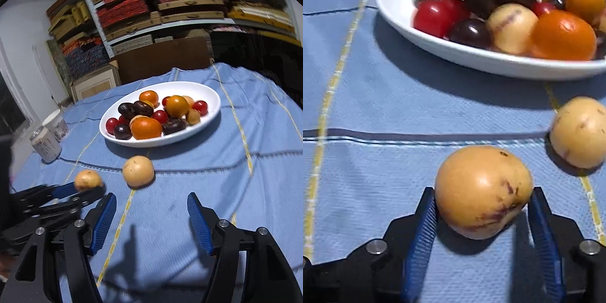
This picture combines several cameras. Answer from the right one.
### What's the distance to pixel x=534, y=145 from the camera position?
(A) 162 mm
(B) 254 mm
(A) 162 mm

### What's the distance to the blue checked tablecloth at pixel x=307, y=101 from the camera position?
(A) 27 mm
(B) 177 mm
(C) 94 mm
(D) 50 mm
(B) 177 mm

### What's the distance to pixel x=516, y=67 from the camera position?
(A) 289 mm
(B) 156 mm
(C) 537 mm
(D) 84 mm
(B) 156 mm

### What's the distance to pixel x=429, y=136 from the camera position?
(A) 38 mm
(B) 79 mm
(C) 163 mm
(C) 163 mm

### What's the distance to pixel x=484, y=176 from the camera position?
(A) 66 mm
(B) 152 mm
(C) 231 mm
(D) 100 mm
(D) 100 mm

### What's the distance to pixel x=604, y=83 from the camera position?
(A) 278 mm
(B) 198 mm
(B) 198 mm

